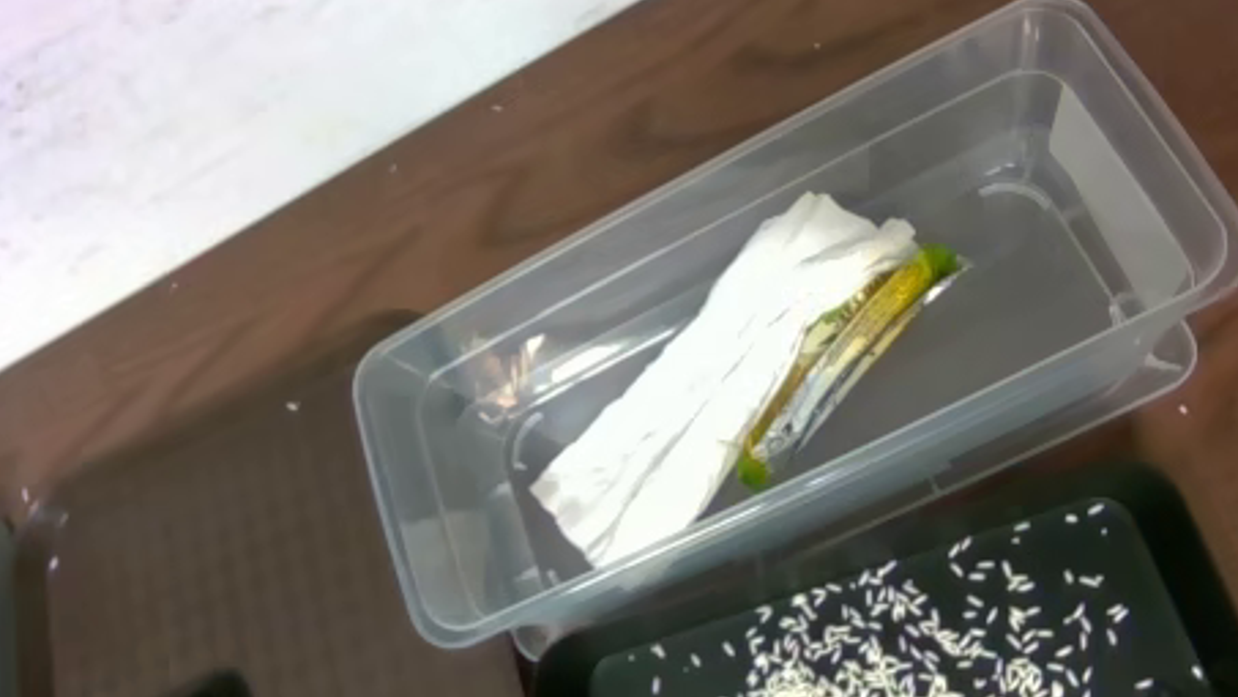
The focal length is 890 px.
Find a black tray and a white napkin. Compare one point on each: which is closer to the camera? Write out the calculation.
Black tray: at (1135, 542), depth ~ 35.6 cm
White napkin: at (624, 487), depth ~ 40.9 cm
Comparison: 35.6 < 40.9
Closer to the camera: black tray
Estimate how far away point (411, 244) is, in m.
0.507
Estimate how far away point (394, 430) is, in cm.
37.3
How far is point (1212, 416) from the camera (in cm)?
36.2
